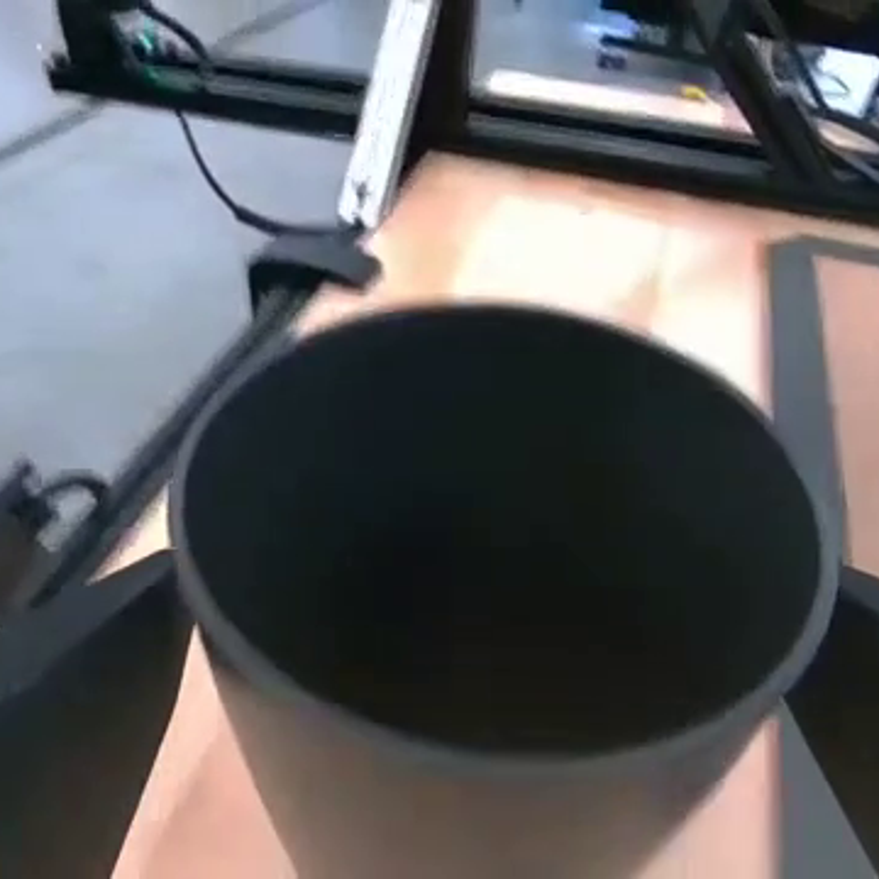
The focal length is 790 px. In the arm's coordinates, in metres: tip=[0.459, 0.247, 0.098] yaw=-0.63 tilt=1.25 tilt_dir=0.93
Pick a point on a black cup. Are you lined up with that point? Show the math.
Black cup: at (506, 550)
Spot straight below the gripper: below the image
Offset right in the image: about 0.008 m
Offset up in the image: about 0.027 m
Image right, in the arm's axes = (cos(yaw), sin(yaw)) = (cos(-0.63), sin(-0.63)) = (0.808, -0.589)
Image up, in the arm's axes = (-sin(yaw), cos(yaw)) = (0.589, 0.808)
Move = offset right * image right + offset up * image up = 0.008 * (0.808, -0.589) + 0.027 * (0.589, 0.808) = (0.022, 0.017) m
Target = tip + move = (0.459, 0.247) + (0.022, 0.017) = (0.481, 0.264) m
Length of the move = sqrt(0.022^2 + 0.017^2) = 0.028 m
Lined up (within 0.02 m)? 0.028 >= 0.02, so no
